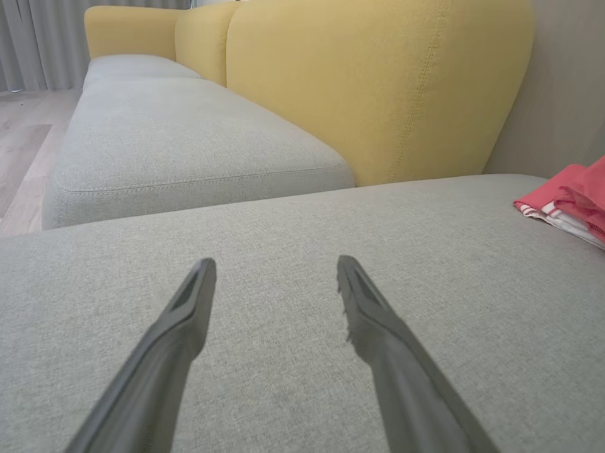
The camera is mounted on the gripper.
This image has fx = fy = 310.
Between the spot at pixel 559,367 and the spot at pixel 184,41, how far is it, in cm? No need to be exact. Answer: 245 centimetres
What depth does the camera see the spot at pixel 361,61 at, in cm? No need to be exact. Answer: 65 centimetres
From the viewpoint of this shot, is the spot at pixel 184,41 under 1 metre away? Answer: no
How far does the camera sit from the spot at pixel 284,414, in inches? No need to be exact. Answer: 6 inches
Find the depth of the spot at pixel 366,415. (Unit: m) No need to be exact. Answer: 0.15 metres
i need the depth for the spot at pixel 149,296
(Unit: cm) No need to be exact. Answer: 20 centimetres
